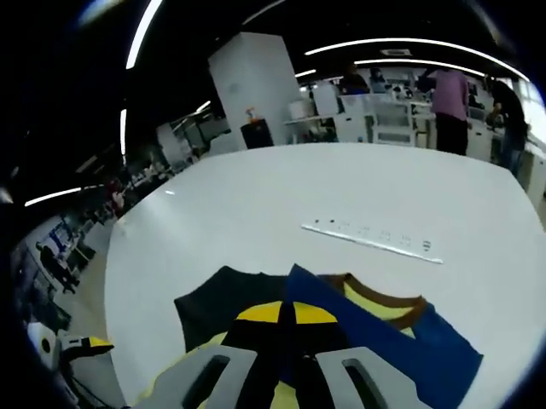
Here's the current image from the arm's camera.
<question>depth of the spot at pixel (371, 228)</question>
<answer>The spot at pixel (371, 228) sits 0.32 m from the camera.</answer>
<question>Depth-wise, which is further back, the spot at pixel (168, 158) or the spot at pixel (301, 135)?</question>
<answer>Ranking the spot at pixel (168, 158) and the spot at pixel (301, 135) by depth, the farther comes out as the spot at pixel (168, 158).</answer>
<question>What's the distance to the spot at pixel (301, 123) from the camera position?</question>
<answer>The z-distance from the camera to the spot at pixel (301, 123) is 2.69 m.</answer>
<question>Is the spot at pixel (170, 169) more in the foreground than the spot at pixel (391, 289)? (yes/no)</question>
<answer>no</answer>
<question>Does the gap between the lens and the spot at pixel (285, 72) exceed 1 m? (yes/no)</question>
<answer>yes</answer>
